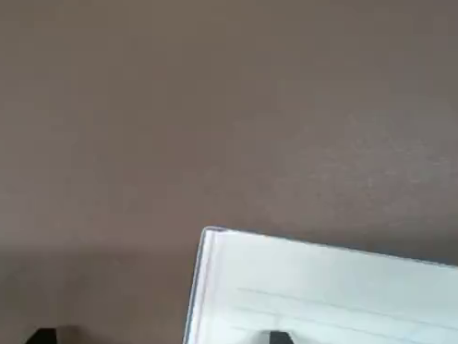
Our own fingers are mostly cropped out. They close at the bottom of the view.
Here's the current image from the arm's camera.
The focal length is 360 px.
(1) Where does the notebook located at (386,324) sit laterally compared with the fingertips? Give it in metres.
Solution: Roughly 0.088 m right for the notebook located at (386,324).
(2) Operator here: in the gripper camera, should I jog up or down to aim at the notebook located at (386,324)?
Solution: That's a move up.
(3) i need the depth for the notebook located at (386,324)
Give it in metres.
Solution: About 0.140 m.
